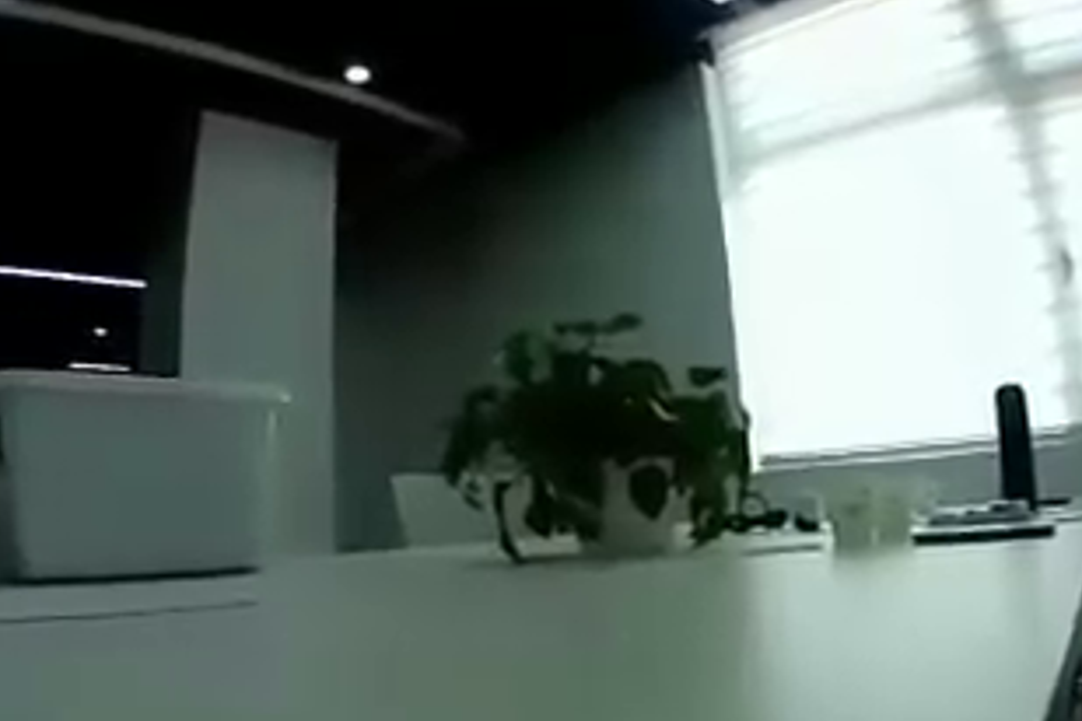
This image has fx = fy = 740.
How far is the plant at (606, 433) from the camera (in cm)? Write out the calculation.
Real span ≈ 39.6 cm
Opposite edges: (447, 448), (747, 420)
Apparent span = √((747 - 447)² + (448 - 420)²) = 301 px
Depth = focal length × real span / apparent span = 740 × 39.6 / 301 = 97.4 cm
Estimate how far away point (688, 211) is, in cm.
276.5
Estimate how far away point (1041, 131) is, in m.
1.769
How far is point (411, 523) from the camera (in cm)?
152.2
